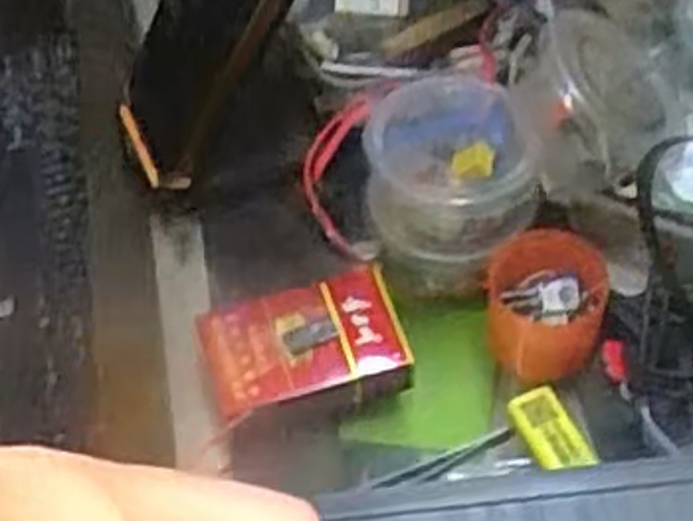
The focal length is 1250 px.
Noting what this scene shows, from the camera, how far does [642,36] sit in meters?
0.600

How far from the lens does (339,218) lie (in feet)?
2.118

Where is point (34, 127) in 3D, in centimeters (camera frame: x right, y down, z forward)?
(-22.3, -9.4, 91.1)

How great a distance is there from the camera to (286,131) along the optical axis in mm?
656

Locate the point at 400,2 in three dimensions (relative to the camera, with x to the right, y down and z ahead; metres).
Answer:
(0.028, -0.131, 0.645)

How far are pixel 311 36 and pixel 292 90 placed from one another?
31 mm

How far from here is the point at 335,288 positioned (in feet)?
1.871

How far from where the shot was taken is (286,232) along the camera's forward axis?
664 millimetres

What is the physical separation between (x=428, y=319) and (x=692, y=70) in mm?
170

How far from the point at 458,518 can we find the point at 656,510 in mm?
40

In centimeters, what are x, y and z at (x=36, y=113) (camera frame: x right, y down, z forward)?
(-21.8, -10.3, 90.0)

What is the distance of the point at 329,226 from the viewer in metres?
0.650

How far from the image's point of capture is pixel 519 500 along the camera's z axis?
24.5 cm

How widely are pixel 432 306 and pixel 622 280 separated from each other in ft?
0.298

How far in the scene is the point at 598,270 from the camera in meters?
0.565

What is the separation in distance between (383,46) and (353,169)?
64mm

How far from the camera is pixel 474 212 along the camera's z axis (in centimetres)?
55.6
